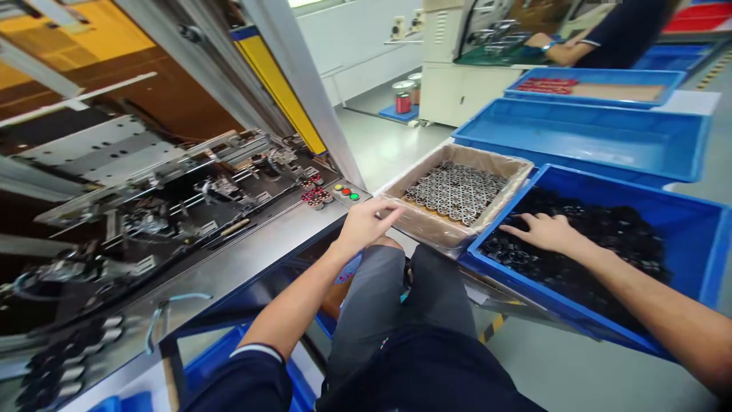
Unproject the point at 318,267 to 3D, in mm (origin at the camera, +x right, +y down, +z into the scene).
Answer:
(-91, 143, 320)

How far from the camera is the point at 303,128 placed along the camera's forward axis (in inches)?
15.54

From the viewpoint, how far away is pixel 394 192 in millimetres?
523

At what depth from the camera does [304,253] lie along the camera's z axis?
30.34 inches

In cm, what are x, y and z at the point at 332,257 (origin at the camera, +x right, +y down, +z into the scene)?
(-6.5, 11.8, 31.6)

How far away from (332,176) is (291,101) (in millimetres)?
277

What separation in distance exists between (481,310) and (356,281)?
3.171 feet

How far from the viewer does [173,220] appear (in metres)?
0.49

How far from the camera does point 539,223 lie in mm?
414

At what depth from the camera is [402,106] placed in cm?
212.2

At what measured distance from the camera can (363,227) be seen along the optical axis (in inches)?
12.52

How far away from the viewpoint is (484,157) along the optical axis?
530 millimetres

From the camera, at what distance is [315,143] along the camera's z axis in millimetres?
438

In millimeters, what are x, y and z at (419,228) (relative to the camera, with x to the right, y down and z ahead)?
(125, 68, 447)
